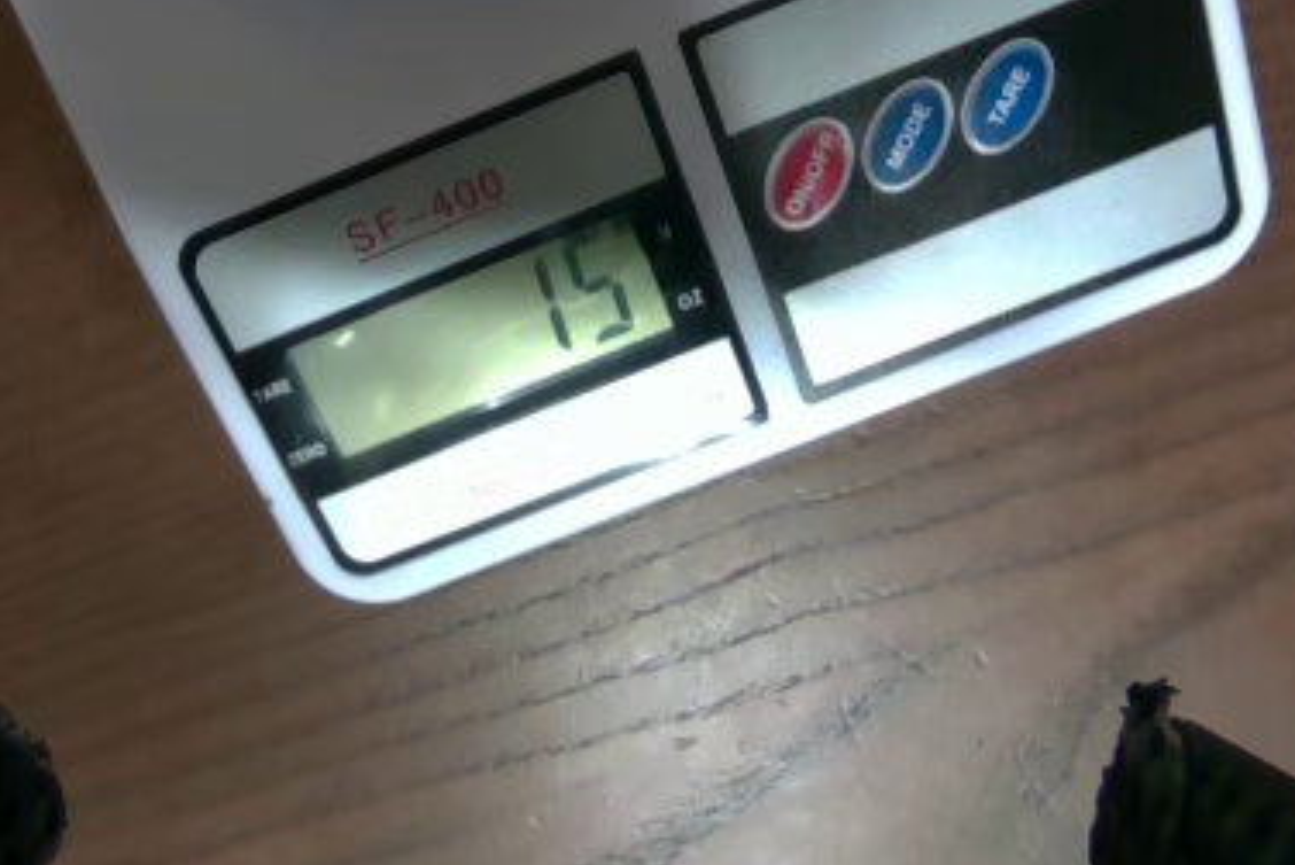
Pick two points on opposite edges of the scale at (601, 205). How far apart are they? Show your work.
Actual size: about 16.1 cm
Edge pixels: (101, 186), (1265, 186)
Size in the image = 1265 - 101 = 1164 px
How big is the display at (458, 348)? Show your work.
Actual size: about 5.1 cm
Edge pixels: (317, 407), (651, 269)
Size in the image = sqrt((651 - 317)^2 + (407 - 269)^2) = 361 px
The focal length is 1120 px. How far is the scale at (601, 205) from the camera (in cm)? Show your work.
Distance = focal length * actual size / size in the image = 1120 * 16.1 / 1164 = 15.5 cm
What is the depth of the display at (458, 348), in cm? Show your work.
Distance = focal length * actual size / size in the image = 1120 * 5.1 / 361 = 15.8 cm
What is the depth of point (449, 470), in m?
0.16
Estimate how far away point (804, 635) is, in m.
0.19
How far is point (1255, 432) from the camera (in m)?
0.18
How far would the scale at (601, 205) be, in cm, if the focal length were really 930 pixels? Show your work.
Distance = focal length * actual size / size in the image = 930 * 16.1 / 1164 = 12.9 cm
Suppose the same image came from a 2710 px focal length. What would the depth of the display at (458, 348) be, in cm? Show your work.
Distance = focal length * actual size / size in the image = 2710 * 5.1 / 361 = 38.3 cm
